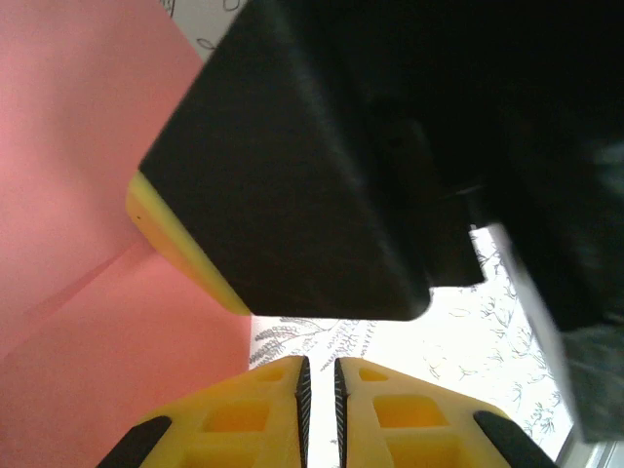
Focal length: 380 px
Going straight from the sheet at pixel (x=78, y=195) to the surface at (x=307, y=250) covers 2.5 inches.
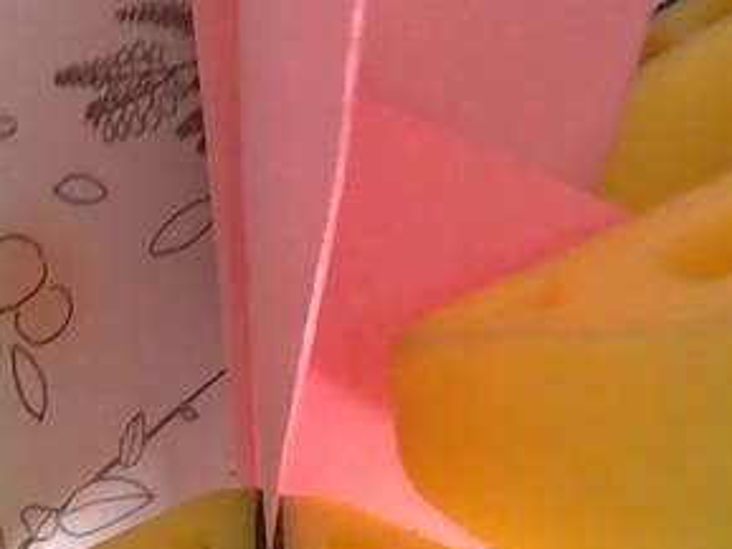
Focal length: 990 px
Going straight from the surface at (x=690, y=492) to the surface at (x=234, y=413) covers 2.6 inches.
